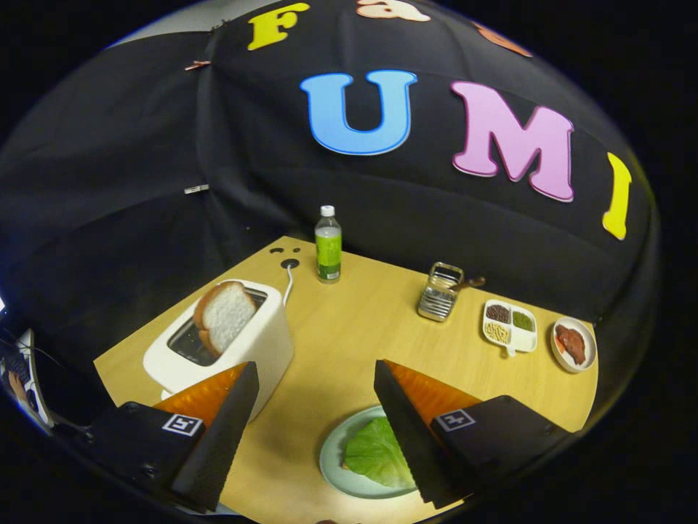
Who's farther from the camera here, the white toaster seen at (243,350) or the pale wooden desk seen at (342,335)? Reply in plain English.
Comparing the white toaster seen at (243,350) with the pale wooden desk seen at (342,335), the object at greater depth is the pale wooden desk.

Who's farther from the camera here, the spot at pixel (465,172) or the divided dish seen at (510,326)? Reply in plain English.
Comparing the spot at pixel (465,172) with the divided dish seen at (510,326), the object at greater depth is the spot at pixel (465,172).

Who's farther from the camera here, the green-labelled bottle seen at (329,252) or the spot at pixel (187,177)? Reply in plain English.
Comparing the green-labelled bottle seen at (329,252) with the spot at pixel (187,177), the object at greater depth is the spot at pixel (187,177).

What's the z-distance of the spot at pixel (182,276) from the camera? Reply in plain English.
Measured from the camera, the spot at pixel (182,276) is 772 millimeters away.

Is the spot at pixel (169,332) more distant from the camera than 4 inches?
Yes

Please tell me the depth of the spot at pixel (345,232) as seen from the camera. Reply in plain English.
Relative to the camera, the spot at pixel (345,232) sits at a depth of 757 millimeters.

